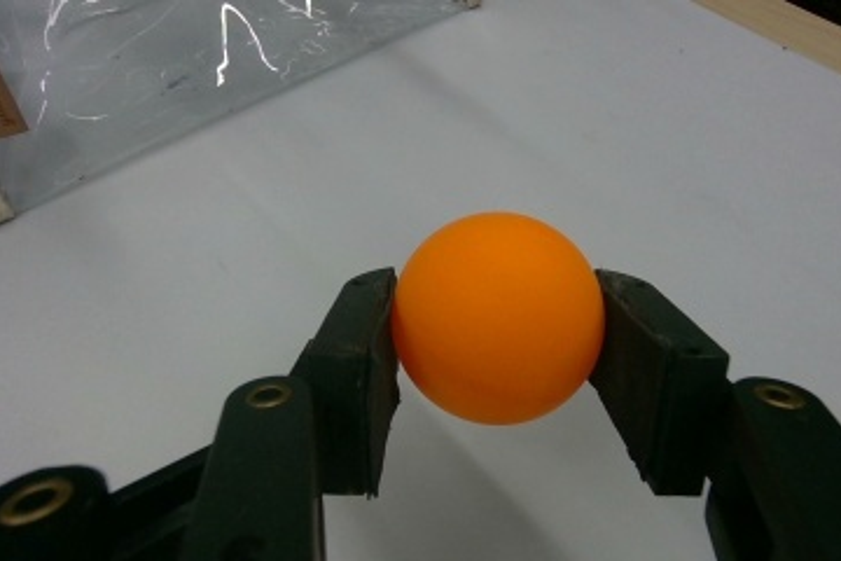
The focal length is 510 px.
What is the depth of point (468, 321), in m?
0.076
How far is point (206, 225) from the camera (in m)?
0.188
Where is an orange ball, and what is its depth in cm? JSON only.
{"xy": [498, 305], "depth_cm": 7.6}
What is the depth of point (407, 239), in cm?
18.9
